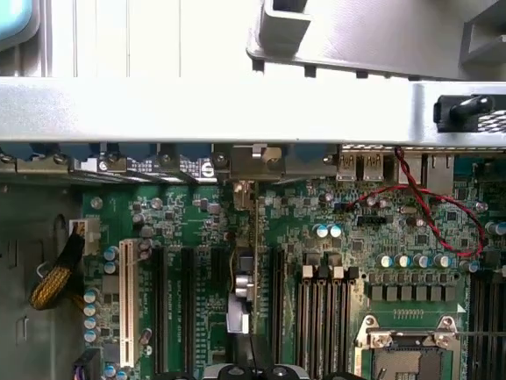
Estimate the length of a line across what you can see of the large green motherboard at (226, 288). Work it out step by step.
Physical size ≈ 27.4 cm
Endpoints: (86, 282), (469, 301)
Apparent size = √((469 − 86)² + (301 − 282)²) = 383 px
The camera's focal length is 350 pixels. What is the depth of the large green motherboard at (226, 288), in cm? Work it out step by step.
Distance from the camera = focal length × physical size ÷ apparent size = 350 × 27.4 ÷ 383 = 25.0 cm
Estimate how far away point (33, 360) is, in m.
0.196
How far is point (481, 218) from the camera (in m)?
0.242
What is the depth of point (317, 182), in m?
0.241
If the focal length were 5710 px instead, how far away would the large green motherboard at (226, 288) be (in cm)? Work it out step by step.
Distance from the camera = focal length × physical size ÷ apparent size = 5710 × 27.4 ÷ 383 = 408.5 cm
